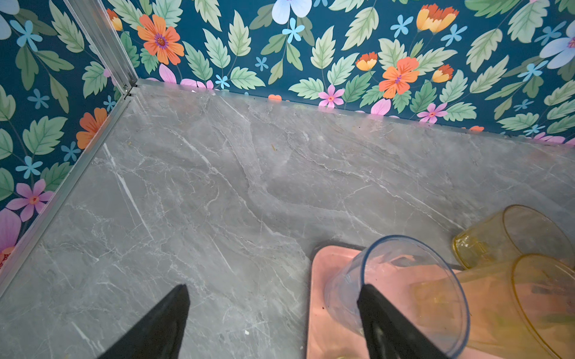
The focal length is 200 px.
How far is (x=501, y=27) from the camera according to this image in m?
0.341

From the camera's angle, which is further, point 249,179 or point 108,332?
point 249,179

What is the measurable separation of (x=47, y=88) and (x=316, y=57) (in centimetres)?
47.7

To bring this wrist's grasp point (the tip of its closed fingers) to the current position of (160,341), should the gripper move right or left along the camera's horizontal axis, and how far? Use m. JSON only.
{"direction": "left", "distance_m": 0.035}

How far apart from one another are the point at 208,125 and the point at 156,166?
0.121 meters

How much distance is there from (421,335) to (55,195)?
0.509 m

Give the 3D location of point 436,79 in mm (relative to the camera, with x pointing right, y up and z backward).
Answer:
(334, 199, -418)

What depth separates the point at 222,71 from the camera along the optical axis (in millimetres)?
447

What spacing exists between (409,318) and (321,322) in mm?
104

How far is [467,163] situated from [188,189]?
1.835 feet

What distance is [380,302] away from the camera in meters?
0.077

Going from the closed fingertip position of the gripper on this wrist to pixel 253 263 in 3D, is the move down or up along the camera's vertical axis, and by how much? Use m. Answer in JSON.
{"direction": "down", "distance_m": 0.060}

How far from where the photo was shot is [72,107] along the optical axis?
0.377m

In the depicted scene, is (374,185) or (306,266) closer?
(306,266)

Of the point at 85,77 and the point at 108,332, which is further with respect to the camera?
the point at 85,77

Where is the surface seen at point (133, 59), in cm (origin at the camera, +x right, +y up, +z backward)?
(-31.8, 25.5, -44.9)

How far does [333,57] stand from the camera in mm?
404

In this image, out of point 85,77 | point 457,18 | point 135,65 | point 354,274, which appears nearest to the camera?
point 354,274

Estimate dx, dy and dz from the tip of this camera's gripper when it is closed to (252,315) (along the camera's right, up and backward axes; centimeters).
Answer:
(-2.9, -11.2, -16.7)

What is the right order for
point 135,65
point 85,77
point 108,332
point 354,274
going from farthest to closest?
point 135,65, point 85,77, point 108,332, point 354,274

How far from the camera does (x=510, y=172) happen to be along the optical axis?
0.421 m

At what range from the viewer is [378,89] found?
0.447m

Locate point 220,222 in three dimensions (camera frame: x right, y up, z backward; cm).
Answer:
(-8.7, -6.0, -31.6)

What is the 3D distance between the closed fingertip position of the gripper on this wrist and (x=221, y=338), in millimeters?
210

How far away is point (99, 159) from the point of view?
348mm

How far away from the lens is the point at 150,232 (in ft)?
0.979

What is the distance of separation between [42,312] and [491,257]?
573 millimetres
